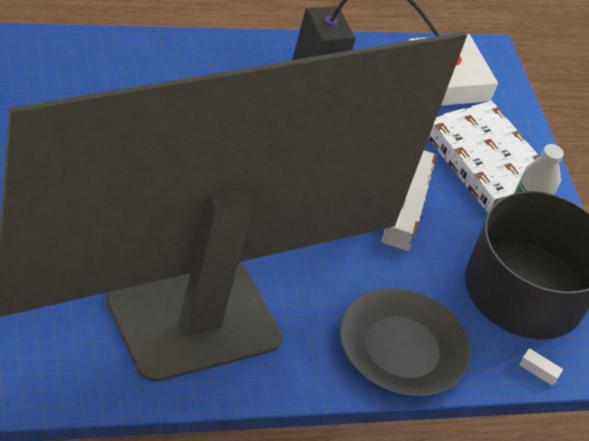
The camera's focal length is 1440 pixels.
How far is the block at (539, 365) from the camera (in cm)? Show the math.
Real size ≈ 5.6 cm
Edge pixels: (524, 356), (557, 377)
Apparent size = √((557 - 524)² + (377 - 356)²) = 39 px
Distance = focal length × real size / apparent size = 1440 × 5.6 / 39 = 206.8 cm
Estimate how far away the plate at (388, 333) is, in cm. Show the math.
Real size ≈ 19.4 cm
Edge pixels: (343, 314), (467, 369)
Apparent size = √((467 - 343)² + (369 - 314)²) = 136 px
Distance = focal length × real size / apparent size = 1440 × 19.4 / 136 = 205.4 cm
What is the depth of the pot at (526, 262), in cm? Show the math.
Real size ≈ 22.6 cm
Edge pixels: (526, 191), (526, 337)
Apparent size = 337 - 191 = 146 px
Distance = focal length × real size / apparent size = 1440 × 22.6 / 146 = 222.9 cm
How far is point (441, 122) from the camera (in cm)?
238.1
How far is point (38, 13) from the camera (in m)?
3.445
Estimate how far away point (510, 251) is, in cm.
225.7
